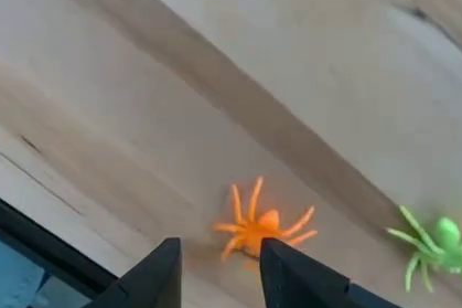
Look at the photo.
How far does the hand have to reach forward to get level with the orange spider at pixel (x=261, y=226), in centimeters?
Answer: Approximately 1.1 centimeters
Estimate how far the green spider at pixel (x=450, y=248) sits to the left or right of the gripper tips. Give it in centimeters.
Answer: 6.8 centimeters to the right
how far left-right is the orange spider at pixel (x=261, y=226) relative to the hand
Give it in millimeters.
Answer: 12 millimeters to the right
